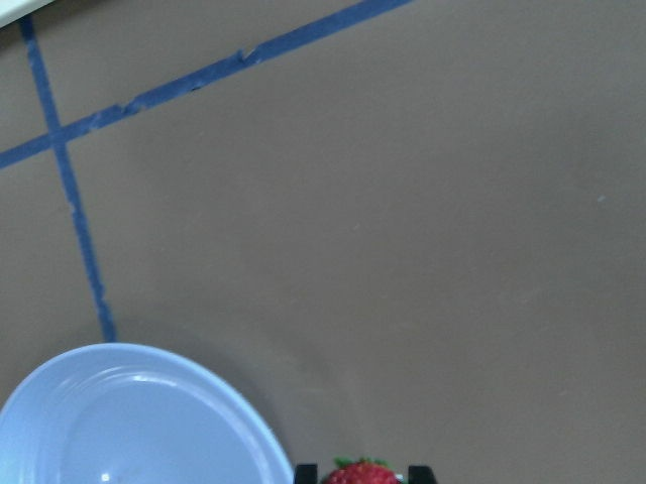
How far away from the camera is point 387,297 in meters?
0.24

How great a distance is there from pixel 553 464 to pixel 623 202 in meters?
0.13

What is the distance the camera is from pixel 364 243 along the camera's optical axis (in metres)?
0.24

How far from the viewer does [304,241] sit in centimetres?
25.0

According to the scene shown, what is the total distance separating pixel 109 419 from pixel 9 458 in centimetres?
6.4

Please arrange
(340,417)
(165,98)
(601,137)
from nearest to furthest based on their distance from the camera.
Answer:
(601,137), (340,417), (165,98)

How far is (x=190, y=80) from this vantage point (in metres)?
0.26

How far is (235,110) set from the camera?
0.26 m

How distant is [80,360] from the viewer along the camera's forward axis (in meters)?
0.26

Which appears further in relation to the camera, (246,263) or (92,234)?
(92,234)

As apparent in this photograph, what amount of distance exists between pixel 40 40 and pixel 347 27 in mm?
193

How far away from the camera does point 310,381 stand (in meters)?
0.25

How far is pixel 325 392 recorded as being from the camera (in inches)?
9.79

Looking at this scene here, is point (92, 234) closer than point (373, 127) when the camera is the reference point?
No

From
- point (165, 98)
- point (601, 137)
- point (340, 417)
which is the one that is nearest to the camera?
point (601, 137)

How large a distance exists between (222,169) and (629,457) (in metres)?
0.25

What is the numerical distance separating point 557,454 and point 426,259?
0.11 metres

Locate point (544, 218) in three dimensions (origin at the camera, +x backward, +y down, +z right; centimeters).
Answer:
(-22.1, -1.1, 10.4)

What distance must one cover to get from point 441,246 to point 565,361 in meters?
0.08

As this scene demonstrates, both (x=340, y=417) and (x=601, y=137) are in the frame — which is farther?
(x=340, y=417)

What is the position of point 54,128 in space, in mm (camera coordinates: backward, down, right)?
(-286, -69, -166)

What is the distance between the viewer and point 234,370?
261 mm

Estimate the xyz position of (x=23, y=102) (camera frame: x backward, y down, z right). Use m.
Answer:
(-0.291, -0.087, -0.188)
